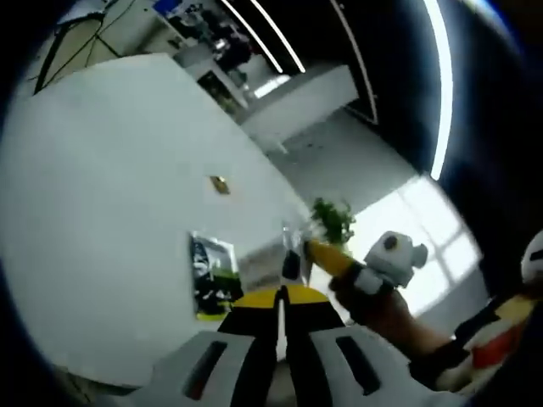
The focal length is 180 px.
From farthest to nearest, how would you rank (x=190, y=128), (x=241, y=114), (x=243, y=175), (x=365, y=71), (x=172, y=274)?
(x=241, y=114) → (x=365, y=71) → (x=243, y=175) → (x=190, y=128) → (x=172, y=274)

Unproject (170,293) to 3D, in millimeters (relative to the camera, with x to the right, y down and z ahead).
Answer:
(-142, 123, 192)

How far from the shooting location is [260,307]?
3.29 inches

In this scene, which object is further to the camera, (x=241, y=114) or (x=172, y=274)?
(x=241, y=114)

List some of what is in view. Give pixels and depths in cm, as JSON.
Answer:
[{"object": "potted plant", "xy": [333, 219], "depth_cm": 107.4}, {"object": "small gold packet", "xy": [219, 184], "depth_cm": 48.6}]

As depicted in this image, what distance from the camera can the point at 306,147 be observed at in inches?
140.79

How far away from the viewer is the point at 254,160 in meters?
1.001

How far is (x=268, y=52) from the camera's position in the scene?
11.430 ft

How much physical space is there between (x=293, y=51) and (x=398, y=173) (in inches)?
157.16

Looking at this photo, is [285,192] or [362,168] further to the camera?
[362,168]

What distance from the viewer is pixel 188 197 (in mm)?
341

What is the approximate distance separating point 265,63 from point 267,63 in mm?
48

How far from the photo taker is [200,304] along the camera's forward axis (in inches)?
8.77

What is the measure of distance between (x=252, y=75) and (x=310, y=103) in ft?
7.713

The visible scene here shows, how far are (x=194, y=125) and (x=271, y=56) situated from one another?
15.496ft

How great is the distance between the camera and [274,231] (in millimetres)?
676

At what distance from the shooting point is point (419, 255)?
0.186 metres

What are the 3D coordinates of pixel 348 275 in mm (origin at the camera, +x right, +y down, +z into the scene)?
(73, 73, 161)
